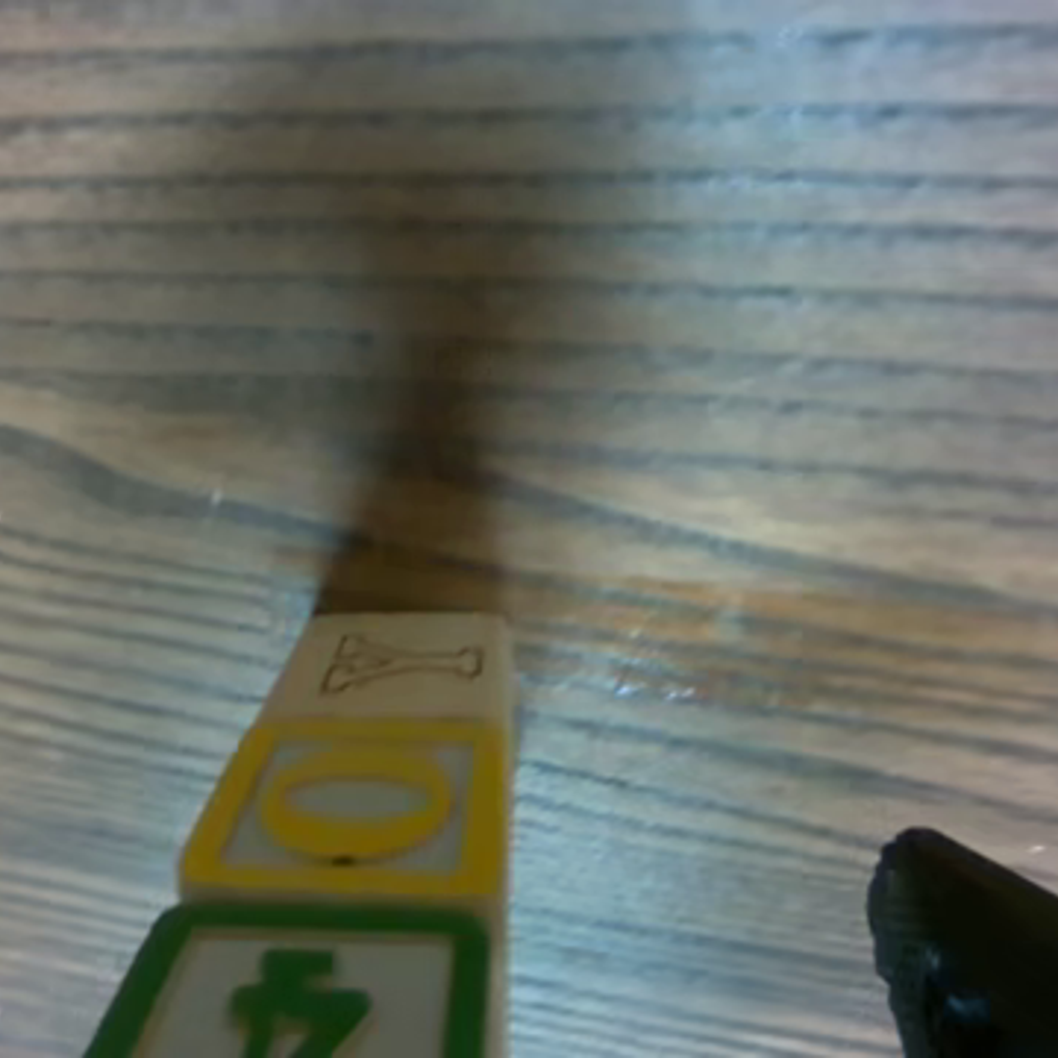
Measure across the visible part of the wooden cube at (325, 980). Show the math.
Physical span ≈ 2.8 cm
Endpoints: (127, 980), (486, 980)
Apparent span = 486 - 127 = 359 px
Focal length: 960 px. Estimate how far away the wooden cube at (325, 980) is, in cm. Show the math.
Depth = focal length · physical span / apparent span = 960 · 2.8 / 359 = 7.5 cm
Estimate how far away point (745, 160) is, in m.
0.117
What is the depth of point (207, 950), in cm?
7.8
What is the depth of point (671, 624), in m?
0.136
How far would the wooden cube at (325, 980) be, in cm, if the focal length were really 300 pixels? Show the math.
Depth = focal length · physical span / apparent span = 300 · 2.8 / 359 = 2.3 cm
